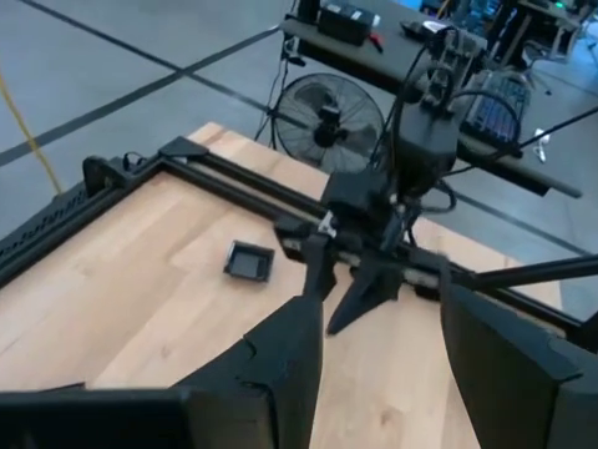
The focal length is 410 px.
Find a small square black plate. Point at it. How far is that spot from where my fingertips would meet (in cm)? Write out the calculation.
Where the fingertips would meet: at (378, 299), depth: about 11.0 cm
Small square black plate: at (251, 257), depth: about 57.6 cm
Ahead = object depth - fingertip depth = 57.6 - 11.0 = 46.6 cm
Right of the fingertips: about -13.8 cm
Down from the fingertips: about 2.2 cm
Straight-line distance = sqrt(ahead^2 + right^2 + down^2) = sqrt(46.6^2 + (-13.8)^2 + 2.2^2) = 48.7 cm
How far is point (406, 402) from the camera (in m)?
0.492
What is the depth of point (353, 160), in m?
1.960
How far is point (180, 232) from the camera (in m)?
0.582
